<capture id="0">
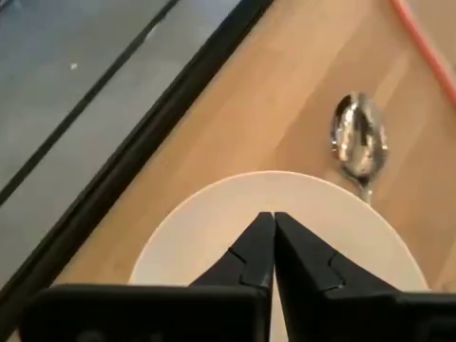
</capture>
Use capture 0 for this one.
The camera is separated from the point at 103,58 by 1.761 m.
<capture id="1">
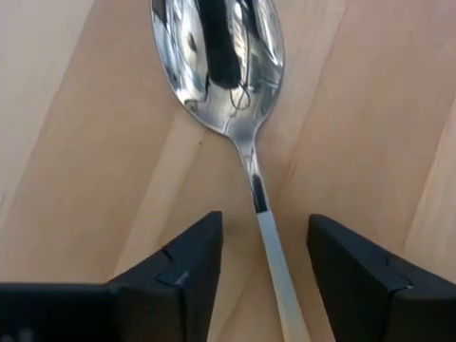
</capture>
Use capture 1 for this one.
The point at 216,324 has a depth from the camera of 0.110 m.
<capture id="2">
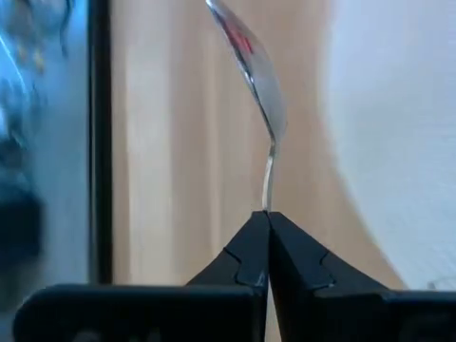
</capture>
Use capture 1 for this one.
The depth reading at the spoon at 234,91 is 0.106 m.
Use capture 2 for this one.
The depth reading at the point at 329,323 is 0.050 m.
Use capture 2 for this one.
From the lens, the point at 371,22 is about 0.187 m away.
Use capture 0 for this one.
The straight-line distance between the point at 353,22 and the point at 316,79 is 0.079 m.
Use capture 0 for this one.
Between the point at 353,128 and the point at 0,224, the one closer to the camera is the point at 353,128.
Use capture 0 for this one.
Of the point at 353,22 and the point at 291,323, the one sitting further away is the point at 353,22.
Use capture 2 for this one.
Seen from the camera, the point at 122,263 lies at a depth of 0.348 m.
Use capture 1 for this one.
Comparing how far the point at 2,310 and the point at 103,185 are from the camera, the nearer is the point at 2,310.
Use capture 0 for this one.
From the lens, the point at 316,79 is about 0.288 m away.
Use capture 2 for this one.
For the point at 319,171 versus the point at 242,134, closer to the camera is the point at 319,171.
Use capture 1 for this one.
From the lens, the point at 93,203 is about 0.116 m away.
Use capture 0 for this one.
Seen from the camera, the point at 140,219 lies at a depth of 0.275 m.
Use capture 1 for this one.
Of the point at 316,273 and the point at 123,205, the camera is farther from the point at 123,205.
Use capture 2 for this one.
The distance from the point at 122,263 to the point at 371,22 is 0.328 m.
